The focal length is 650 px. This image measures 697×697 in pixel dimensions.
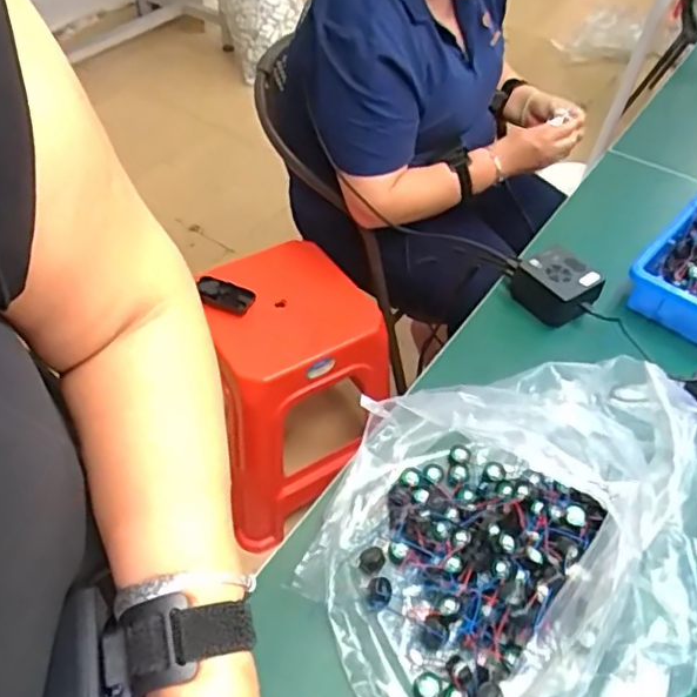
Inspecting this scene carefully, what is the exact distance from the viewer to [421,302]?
4.236ft

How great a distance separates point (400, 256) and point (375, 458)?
2.340 ft

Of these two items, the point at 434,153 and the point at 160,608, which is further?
the point at 434,153

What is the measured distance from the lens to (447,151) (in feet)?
3.863

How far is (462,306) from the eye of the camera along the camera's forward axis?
1.211 metres

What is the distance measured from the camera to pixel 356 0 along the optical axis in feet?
3.200

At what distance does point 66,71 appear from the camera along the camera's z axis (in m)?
0.259

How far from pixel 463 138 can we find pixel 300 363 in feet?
1.613

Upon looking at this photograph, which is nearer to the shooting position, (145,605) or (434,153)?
(145,605)

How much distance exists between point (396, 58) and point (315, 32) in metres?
0.139

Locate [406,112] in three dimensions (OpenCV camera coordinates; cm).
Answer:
(8.8, -36.9, 103.5)

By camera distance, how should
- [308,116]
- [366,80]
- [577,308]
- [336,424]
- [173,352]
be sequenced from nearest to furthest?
[173,352] → [577,308] → [366,80] → [308,116] → [336,424]

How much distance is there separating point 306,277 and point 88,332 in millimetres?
957

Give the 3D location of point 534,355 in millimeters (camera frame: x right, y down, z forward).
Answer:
(228, 9, 823)

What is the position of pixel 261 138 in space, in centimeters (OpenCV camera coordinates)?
(-33.0, -78.8, 244.7)

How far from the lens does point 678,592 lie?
1.892 ft

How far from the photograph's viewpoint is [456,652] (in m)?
0.517

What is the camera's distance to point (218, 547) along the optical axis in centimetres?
29.3

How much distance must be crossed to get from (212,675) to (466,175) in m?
0.990

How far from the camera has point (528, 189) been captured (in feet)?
4.721

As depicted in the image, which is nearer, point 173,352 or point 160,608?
point 160,608

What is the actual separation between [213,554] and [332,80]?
34.84 inches

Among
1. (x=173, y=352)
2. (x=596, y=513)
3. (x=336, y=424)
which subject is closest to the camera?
(x=173, y=352)
